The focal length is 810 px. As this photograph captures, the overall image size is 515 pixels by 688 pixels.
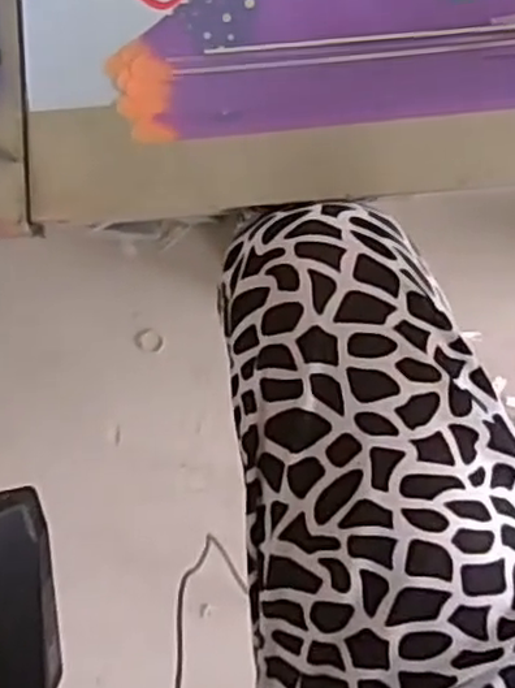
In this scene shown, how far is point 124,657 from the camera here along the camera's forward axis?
0.93 meters

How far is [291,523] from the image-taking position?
0.36 m

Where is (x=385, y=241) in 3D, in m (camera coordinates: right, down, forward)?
(0.059, -0.049, 0.374)

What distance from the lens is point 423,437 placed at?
35.7 centimetres

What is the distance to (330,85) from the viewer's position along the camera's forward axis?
0.39 metres

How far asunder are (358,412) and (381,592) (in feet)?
0.23

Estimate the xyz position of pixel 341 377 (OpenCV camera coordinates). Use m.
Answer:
(0.036, 0.013, 0.355)

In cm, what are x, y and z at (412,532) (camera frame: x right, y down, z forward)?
(6.3, 7.3, 34.9)

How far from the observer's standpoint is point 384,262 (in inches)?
14.43

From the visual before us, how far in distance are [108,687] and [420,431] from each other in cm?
67.7

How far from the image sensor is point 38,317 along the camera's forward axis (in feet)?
2.92

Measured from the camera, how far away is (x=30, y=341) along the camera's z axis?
35.30 inches

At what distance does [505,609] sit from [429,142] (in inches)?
16.69

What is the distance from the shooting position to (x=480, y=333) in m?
0.85

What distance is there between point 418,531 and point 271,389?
0.08m

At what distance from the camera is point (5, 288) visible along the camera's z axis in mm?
874
